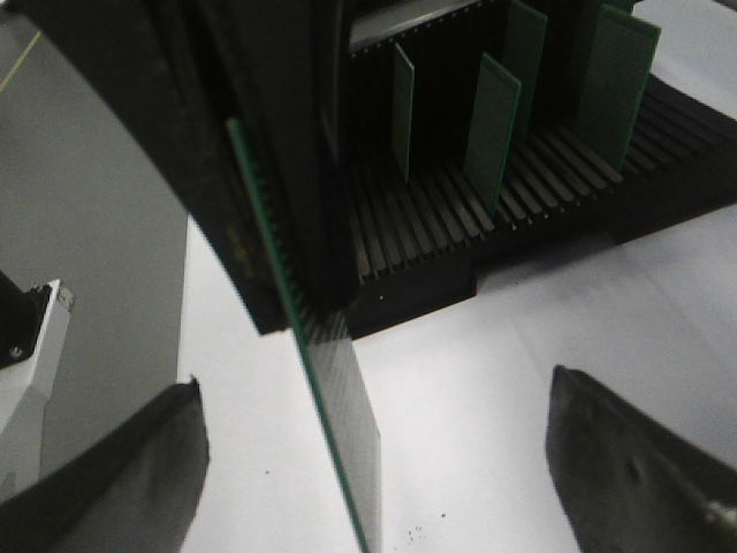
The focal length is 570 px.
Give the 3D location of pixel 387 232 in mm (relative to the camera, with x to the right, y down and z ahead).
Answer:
(14, -19, 350)

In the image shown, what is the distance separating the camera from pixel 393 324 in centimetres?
34.0

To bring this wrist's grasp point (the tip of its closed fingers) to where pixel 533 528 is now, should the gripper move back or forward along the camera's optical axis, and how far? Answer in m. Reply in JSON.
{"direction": "forward", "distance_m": 0.125}

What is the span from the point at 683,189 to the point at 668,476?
0.29 meters

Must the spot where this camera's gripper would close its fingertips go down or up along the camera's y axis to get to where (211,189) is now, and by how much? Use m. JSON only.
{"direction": "up", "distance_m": 0.044}

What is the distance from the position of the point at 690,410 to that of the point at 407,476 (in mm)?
132

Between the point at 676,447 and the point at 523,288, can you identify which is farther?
the point at 523,288

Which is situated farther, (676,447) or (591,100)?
(591,100)

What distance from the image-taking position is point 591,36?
1.222ft

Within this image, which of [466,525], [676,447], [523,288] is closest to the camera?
[676,447]

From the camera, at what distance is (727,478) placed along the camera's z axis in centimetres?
7.4

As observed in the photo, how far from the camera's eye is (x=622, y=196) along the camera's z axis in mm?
321

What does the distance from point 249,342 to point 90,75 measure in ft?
0.95

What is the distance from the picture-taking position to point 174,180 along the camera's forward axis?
0.317 ft

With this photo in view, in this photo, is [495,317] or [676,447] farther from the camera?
[495,317]

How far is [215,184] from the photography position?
0.09m

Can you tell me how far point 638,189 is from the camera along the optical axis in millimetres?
320

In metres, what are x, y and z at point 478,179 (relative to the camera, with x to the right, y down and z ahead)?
(0.070, -0.052, 0.350)

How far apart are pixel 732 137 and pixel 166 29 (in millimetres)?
328

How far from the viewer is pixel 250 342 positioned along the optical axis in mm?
368

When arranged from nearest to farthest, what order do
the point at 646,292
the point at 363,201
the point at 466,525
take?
the point at 466,525 → the point at 646,292 → the point at 363,201

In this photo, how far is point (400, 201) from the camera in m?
0.38

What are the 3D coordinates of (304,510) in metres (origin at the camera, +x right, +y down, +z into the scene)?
(-0.029, 0.120, 0.277)

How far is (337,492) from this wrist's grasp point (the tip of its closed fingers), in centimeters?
18.2

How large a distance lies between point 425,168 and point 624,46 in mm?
141

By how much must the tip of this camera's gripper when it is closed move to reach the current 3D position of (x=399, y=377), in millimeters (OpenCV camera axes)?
(16, 31, 199)

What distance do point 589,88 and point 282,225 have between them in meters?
0.31
